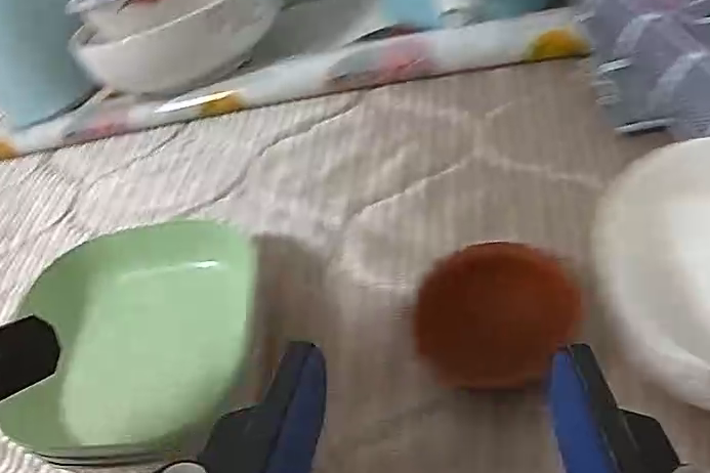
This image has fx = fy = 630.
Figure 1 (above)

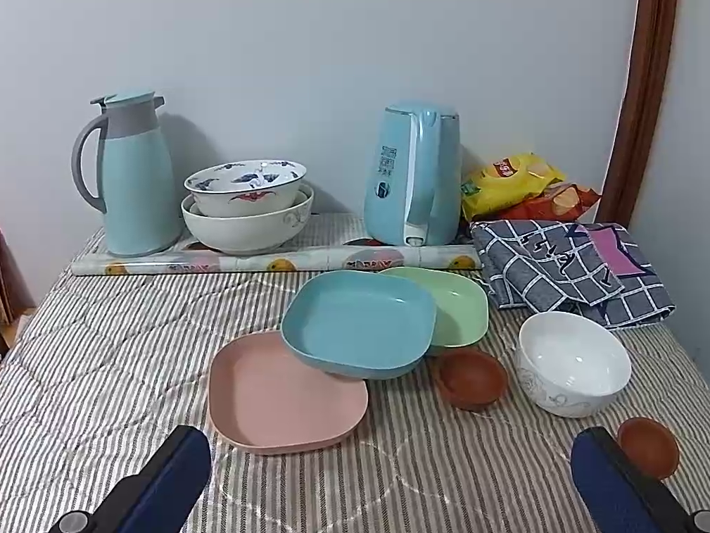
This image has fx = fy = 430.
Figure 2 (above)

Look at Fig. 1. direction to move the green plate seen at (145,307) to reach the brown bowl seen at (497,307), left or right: right
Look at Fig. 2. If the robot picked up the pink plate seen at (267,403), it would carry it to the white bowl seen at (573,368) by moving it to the right in the frame.
